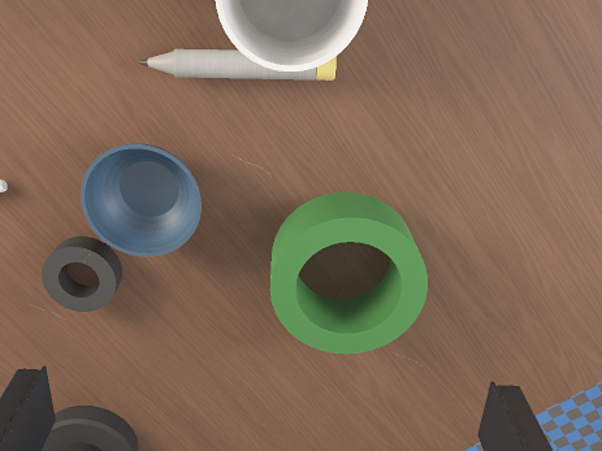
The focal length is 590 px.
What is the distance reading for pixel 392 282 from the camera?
45.6 cm

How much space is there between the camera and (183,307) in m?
0.485

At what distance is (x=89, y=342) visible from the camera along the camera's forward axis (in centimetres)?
49.7

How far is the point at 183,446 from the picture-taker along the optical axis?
54.7 centimetres

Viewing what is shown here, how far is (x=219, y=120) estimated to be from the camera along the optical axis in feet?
1.380

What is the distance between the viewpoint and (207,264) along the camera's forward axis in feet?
1.537

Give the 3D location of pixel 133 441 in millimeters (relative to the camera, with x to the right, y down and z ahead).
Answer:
(-154, 198, 532)

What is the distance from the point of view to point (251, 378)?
51.6 centimetres

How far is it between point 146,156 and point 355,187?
15.7 centimetres

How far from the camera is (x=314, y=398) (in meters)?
0.526

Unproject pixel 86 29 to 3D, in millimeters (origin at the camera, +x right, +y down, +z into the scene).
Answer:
(-147, -134, 392)
